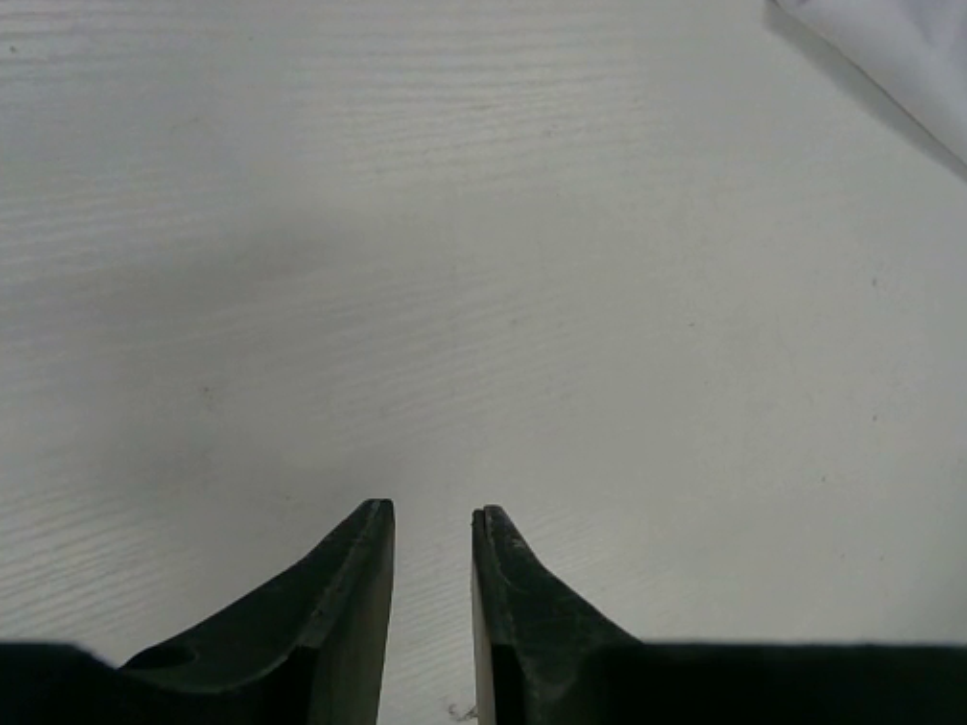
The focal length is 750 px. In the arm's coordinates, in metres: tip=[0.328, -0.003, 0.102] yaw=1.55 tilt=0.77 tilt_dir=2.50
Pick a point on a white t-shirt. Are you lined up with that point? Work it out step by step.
White t-shirt: pixel (944, 39)
Going straight down, the gripper lands at: (298, 421)
Offset right in the image ≈ 0.253 m
Offset up in the image ≈ 0.124 m
Image right, in the arm's axes = (cos(yaw), sin(yaw)) = (cos(1.55), sin(1.55)) = (0.021, 1.000)
Image up, in the arm's axes = (-sin(yaw), cos(yaw)) = (-1.000, 0.021)
Move = offset right × image right + offset up × image up = 0.253 × (0.021, 1.000) + 0.124 × (-1.000, 0.021) = (-0.119, 0.256) m
Goal = tip + move = (0.328, -0.003) + (-0.119, 0.256) = (0.209, 0.253) m
Length of the move = √((-0.119)² + 0.256²) = 0.282 m
Lined up (within 0.02 m)? 0.282 ≥ 0.02, so no
